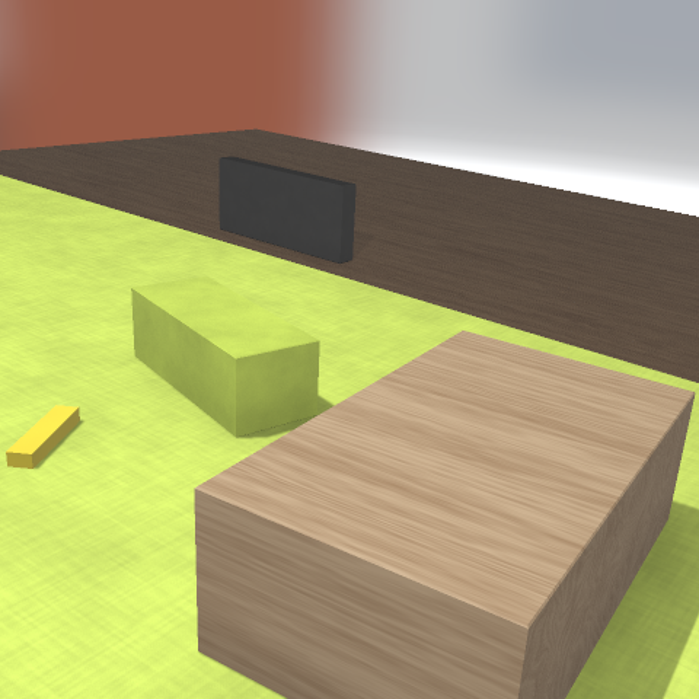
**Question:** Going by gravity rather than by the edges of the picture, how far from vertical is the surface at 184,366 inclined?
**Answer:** Around 0°

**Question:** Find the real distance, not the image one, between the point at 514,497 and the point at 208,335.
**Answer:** Around 12.0 in

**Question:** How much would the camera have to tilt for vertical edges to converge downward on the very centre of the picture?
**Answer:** Around 68°

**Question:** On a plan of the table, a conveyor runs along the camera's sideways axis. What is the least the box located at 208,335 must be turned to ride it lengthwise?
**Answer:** Around 54°

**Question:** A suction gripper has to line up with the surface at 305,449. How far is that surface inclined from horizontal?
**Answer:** Around 0°

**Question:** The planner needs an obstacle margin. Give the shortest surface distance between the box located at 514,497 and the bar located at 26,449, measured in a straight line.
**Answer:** Around 7.7 in

